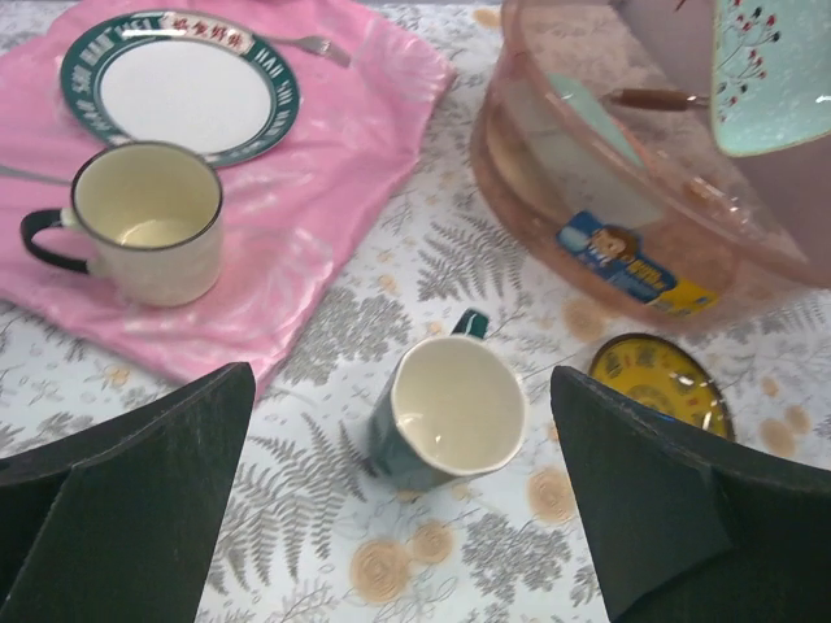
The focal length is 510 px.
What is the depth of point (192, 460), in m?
0.11
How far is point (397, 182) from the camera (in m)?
0.47
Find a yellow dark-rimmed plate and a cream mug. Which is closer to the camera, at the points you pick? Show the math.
Yellow dark-rimmed plate: pixel (661, 383), depth: about 46.3 cm
Cream mug: pixel (143, 219), depth: about 38.0 cm
Comparison: 38.0 < 46.3
Closer: cream mug
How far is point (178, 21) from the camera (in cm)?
49.2
